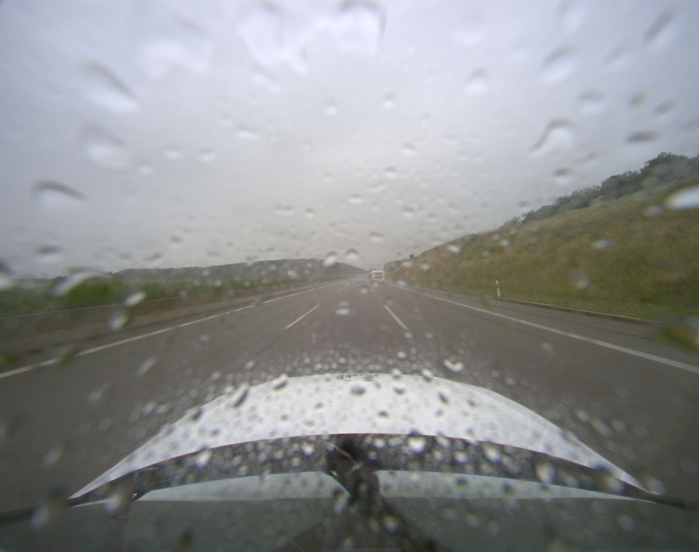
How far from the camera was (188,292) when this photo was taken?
1207cm

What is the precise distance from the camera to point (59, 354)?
5.54 metres

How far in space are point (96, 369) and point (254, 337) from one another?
293 cm

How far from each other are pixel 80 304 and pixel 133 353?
147 inches

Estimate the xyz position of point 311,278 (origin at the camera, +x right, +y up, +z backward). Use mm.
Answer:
(-6544, -657, -40205)

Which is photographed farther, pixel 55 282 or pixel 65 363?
pixel 55 282

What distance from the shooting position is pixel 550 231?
82.0 feet

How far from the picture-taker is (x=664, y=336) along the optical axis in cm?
606

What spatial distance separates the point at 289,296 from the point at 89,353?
52.0 ft

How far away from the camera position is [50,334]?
607cm

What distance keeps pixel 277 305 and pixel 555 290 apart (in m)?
16.4

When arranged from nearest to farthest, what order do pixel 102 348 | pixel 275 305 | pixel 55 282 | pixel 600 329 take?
pixel 102 348, pixel 600 329, pixel 55 282, pixel 275 305

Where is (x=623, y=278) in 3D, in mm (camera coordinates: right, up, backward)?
(12927, -213, -12565)

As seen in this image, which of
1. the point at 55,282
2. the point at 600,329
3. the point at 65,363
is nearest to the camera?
the point at 65,363

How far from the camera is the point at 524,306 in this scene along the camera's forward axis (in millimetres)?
12092

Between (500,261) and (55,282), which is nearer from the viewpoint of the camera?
(55,282)

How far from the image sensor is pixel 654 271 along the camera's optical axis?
1154 centimetres

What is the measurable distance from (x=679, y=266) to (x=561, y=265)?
6.71 m

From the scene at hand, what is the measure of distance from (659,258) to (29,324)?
72.4 ft

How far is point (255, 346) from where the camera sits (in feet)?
19.1

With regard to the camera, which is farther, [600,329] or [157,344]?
[600,329]

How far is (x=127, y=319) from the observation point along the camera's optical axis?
8139mm

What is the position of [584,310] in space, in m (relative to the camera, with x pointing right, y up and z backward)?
(8.78, -1.36, -9.99)
